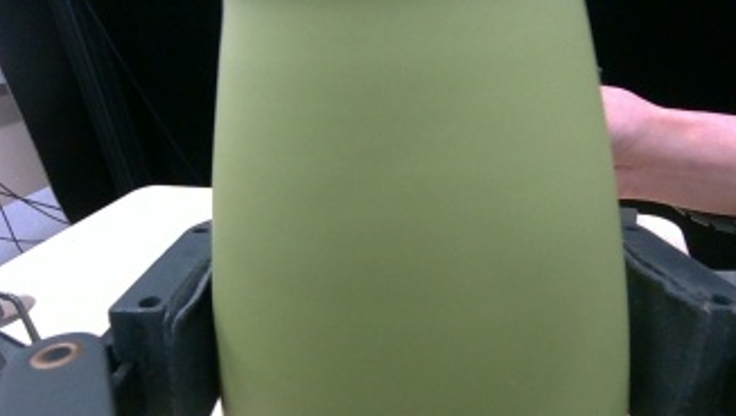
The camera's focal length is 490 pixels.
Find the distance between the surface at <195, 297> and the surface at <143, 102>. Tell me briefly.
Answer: My estimate is 155.7 cm.
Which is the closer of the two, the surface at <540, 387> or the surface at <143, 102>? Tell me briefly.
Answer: That's the surface at <540, 387>.
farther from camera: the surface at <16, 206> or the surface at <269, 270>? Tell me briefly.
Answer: The surface at <16, 206> is deeper.
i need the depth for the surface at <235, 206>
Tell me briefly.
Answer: 6.7 cm, roughly.
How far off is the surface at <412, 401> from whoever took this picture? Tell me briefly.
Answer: About 6.1 cm from the camera.
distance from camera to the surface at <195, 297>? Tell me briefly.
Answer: Its depth is about 7.6 cm.
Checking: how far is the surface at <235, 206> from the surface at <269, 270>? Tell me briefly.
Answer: Close to 1.0 cm.
